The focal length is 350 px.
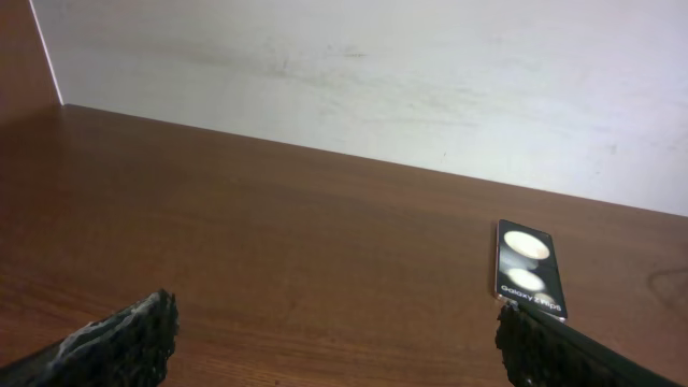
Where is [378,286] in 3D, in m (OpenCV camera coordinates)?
(0.034, 0.093, 0.351)

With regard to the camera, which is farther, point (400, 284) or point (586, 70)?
point (586, 70)

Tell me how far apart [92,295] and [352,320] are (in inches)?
8.64

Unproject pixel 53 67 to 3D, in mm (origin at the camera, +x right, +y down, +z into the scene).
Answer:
(-500, -217, 592)

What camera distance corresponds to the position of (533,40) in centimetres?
51.0

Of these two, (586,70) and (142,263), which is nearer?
(142,263)

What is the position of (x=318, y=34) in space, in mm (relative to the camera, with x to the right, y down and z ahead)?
(-39, -242, 529)

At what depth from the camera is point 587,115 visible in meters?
0.556

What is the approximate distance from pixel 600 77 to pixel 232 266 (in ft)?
1.930

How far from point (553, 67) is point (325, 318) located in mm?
502

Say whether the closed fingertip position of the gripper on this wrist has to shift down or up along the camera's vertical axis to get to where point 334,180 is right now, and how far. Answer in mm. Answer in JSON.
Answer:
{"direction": "up", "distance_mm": 55}

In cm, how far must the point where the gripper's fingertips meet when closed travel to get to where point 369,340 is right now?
21.9

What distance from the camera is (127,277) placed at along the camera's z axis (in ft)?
1.020

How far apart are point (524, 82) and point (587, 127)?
0.136m

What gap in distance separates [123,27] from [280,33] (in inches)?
9.99

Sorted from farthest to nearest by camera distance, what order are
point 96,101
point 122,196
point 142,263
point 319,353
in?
point 96,101, point 122,196, point 142,263, point 319,353

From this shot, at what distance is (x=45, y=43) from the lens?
0.574 meters

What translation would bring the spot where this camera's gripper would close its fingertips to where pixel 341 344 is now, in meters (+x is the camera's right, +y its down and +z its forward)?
(-0.002, 0.090, 0.191)

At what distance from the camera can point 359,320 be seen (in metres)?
0.311

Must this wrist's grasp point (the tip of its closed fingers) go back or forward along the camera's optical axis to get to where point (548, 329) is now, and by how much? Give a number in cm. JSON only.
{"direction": "back", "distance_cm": 1.7}

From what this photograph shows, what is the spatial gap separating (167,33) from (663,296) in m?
0.771

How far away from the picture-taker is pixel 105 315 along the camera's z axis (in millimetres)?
275

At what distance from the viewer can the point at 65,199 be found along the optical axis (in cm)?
39.2

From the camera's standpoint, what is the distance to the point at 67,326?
261mm

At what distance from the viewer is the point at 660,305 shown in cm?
39.5

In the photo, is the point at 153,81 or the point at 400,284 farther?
the point at 153,81

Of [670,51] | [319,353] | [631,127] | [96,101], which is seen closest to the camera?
[319,353]
